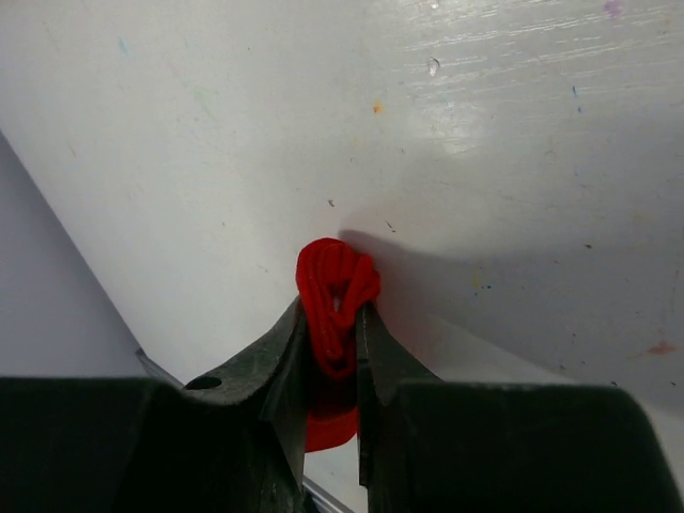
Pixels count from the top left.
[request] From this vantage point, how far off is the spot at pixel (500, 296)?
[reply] 0.122 metres
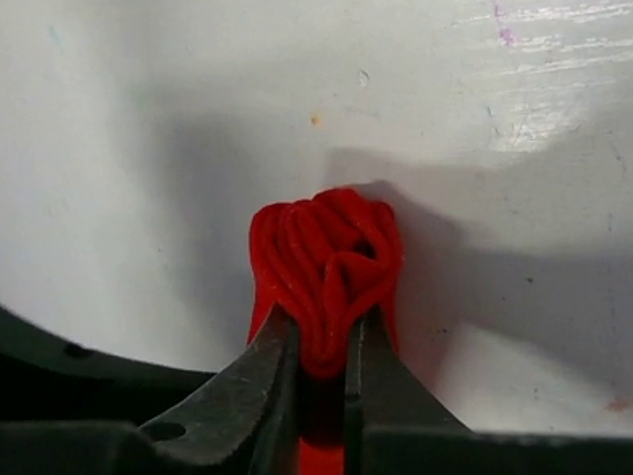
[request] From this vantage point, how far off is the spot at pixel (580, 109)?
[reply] 0.104 metres
